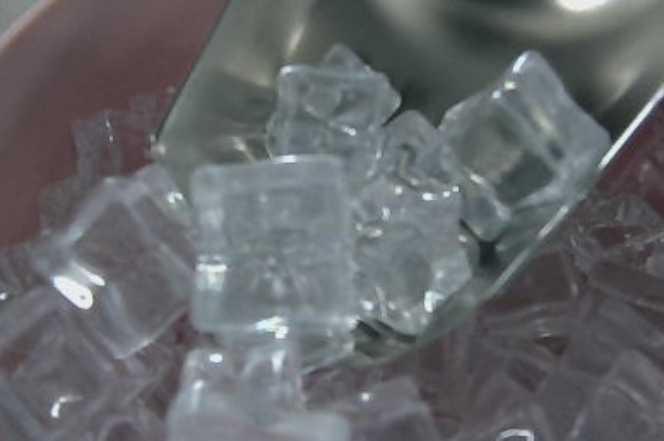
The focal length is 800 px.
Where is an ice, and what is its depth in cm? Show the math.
Position in the image: (521, 149)
Endpoints: (469, 97), (561, 208)
Size in pixels = √((561 − 469)² + (208 − 97)²) = 144 px
Real size ≈ 3.0 cm
Distance = focal length × real size ÷ size in pixels = 800 × 3.0 ÷ 144 = 16.7 cm
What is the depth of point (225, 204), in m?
0.138
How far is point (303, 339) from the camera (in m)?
0.132
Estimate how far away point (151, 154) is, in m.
0.190
